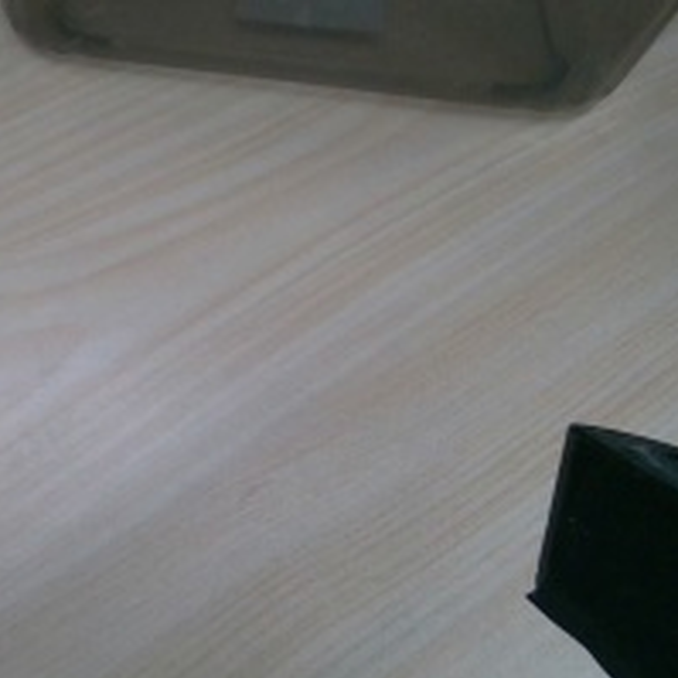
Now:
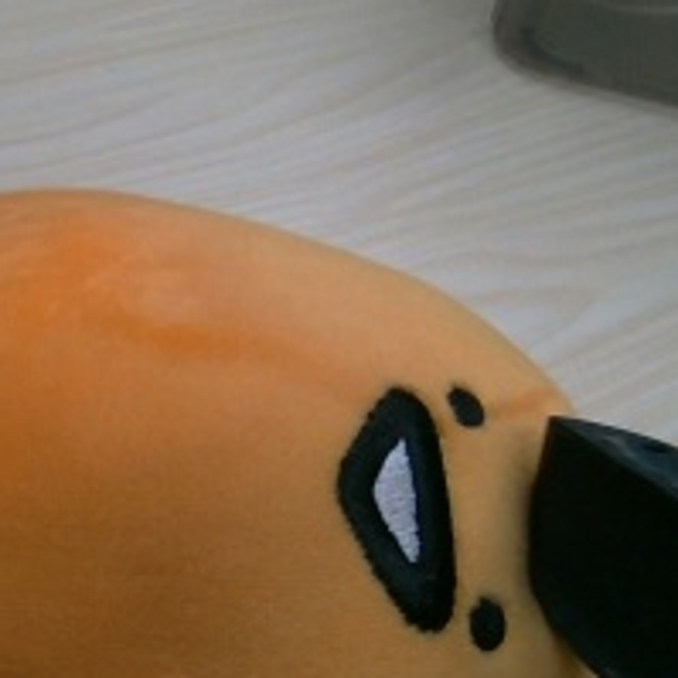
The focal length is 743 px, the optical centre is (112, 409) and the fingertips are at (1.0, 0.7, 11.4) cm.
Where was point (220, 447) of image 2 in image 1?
out of view
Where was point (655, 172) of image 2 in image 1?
[184, 153]
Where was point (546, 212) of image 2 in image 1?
[45, 230]
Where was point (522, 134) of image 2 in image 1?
[32, 132]
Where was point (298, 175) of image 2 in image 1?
out of view
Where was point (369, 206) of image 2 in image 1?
out of view
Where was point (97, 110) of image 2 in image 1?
out of view
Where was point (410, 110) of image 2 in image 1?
out of view
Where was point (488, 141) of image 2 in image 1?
out of view
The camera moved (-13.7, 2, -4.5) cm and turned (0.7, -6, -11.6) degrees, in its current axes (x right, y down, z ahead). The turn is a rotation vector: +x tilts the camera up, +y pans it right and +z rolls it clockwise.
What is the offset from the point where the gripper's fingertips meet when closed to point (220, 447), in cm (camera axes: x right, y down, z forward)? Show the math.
Same point in image 1: out of view, so can't triangulate
Depth: about 9.0 cm
Right of the camera = (x - centre x) * depth / focal length = (220 - 112) * 9.0 / 743 = 1.3 cm
Down from the camera = (y - centre y) * depth / focal length = (447 - 409) * 9.0 / 743 = 0.5 cm
From the fingertips = (right, down, depth) - fingertips = (1.3, 0.5, 9.0) - (1.0, 0.7, 11.4) = (0.3, -0.2, -2.4) cm
Between the fingers? yes
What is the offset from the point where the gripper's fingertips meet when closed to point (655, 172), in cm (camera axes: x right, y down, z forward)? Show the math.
Same point in image 1: (184, 153)
Lens distortion: small
With the camera's turn undone = (184, 153) rotated by (-0.7, 6, 11.6) degrees = (313, 186)
Parallax in x = 313 - 655 = -342 px
Pixels from centre = 313 - 112 = 201 px
Depth = (focal length * move right - pixels from centre * move ahead) / parallax = (743 * (-13.7) - 201 * (-4.5)) / (-342) = (-10179.1 - (-904.5)) / (-342) = -9274.6 / (-342) = 27.1 cm
Right of the camera: about 20.0 cm
Down from the camera: about -8.8 cm
From the fingertips = (right, down, depth) - fingertips = (20.0, -8.8, 27.1) - (1.0, 0.7, 11.4) = (19.0, -9.5, 15.7) cm
Between the fingers? no
